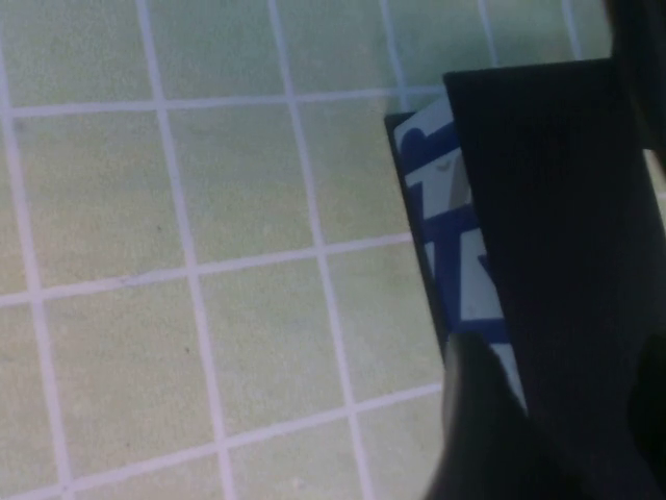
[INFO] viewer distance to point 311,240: 7.6 inches.
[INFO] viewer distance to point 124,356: 6.7 inches.
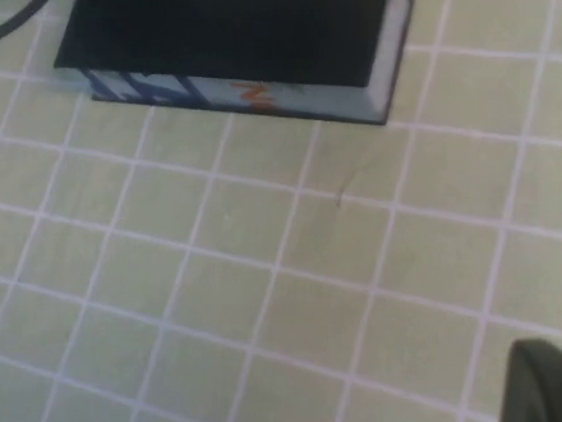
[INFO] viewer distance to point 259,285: 14.2 inches.
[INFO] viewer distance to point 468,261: 13.0 inches.
